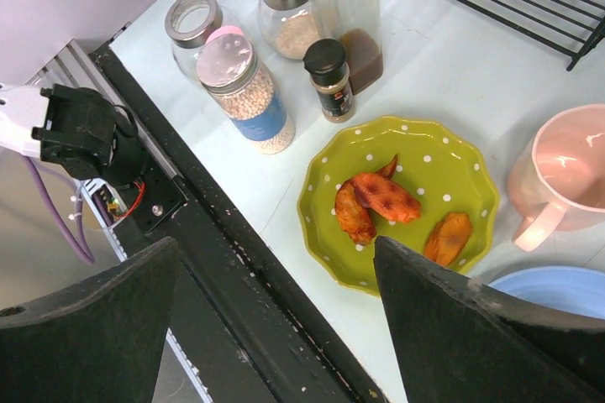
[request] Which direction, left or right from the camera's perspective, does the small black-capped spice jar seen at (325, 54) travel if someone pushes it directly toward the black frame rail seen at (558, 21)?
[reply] Right
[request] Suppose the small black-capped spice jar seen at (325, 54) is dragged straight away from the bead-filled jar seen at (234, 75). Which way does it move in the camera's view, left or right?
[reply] Right
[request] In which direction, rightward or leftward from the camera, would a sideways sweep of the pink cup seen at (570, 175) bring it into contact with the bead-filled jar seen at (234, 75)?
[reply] Leftward
